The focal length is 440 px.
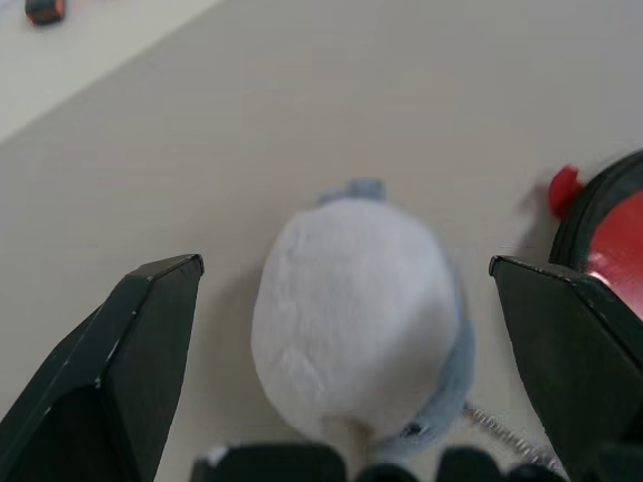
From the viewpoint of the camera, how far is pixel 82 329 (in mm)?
65

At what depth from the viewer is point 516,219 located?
0.189m

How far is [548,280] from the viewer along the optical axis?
0.270ft

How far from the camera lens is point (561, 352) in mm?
77

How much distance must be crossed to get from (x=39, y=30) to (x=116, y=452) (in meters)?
0.401

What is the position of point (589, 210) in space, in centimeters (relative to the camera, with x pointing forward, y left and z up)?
(17.9, -10.9, 1.2)

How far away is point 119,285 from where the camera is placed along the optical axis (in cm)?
7.4

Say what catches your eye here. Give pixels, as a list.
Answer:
- grey fuzzy charm (358, 320)

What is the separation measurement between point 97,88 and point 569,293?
0.307 meters

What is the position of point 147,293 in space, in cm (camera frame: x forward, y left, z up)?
(7.2, 2.9, -0.9)

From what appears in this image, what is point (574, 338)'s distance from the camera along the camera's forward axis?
7.4cm

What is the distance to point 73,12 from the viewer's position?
0.353 m

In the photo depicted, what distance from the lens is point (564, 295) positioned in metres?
0.077

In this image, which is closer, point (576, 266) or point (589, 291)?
point (589, 291)

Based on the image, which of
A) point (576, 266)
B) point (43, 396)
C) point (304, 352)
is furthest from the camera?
point (576, 266)

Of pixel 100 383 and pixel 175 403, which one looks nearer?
pixel 100 383

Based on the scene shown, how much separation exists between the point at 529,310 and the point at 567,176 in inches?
5.27

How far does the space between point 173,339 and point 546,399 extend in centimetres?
6.9
